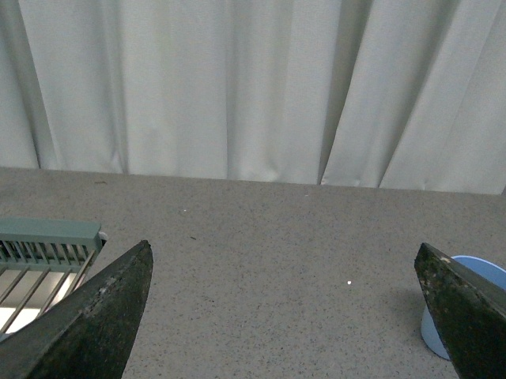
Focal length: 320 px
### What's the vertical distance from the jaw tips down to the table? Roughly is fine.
27 cm

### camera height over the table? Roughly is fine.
34 cm

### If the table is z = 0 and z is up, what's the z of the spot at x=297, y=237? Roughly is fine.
0 cm

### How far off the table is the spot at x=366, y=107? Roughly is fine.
17 cm

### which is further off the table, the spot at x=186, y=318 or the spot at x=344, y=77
The spot at x=344, y=77

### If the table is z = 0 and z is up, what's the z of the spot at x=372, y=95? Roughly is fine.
20 cm

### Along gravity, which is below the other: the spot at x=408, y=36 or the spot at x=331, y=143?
The spot at x=331, y=143

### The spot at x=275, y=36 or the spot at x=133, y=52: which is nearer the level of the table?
The spot at x=133, y=52

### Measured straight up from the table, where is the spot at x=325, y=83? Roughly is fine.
21 cm

